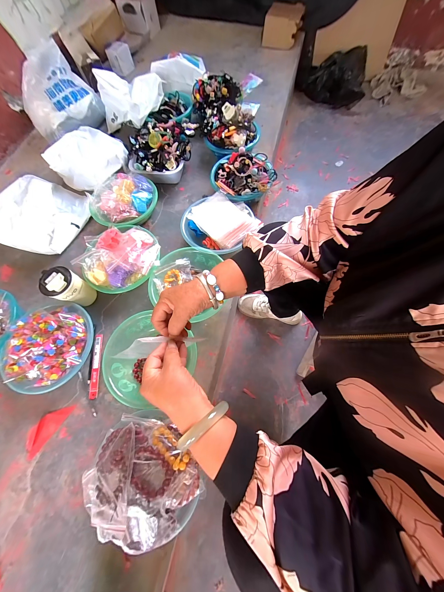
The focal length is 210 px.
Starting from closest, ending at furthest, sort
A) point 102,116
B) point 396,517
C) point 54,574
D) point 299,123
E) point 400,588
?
point 400,588 → point 396,517 → point 54,574 → point 102,116 → point 299,123

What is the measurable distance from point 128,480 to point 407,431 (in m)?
0.462

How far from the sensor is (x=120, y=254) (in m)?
0.625

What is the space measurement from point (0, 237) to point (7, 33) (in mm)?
997

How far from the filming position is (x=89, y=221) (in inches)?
30.99

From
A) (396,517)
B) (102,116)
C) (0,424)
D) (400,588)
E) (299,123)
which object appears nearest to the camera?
(400,588)

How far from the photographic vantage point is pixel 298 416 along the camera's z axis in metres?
0.685

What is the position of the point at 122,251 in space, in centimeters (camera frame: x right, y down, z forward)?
(-30.4, -13.5, 63.0)

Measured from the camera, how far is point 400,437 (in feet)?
0.645

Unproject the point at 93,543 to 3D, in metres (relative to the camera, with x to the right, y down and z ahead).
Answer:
(-0.287, 0.551, 0.460)

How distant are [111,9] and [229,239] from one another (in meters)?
1.502

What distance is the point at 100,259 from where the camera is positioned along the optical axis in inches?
24.36

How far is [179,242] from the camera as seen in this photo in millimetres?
761

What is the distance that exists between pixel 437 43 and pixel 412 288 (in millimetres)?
2142

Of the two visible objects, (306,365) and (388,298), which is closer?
(388,298)

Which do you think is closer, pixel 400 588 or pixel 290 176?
pixel 400 588

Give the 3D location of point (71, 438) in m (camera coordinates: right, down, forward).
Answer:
(-0.386, 0.366, 0.531)

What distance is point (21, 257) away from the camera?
0.753 metres

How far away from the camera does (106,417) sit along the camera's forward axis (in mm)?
548

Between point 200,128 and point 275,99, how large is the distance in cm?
51.7

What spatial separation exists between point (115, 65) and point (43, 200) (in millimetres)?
1048

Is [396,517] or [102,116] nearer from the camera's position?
[396,517]

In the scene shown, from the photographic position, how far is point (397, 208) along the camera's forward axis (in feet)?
0.683
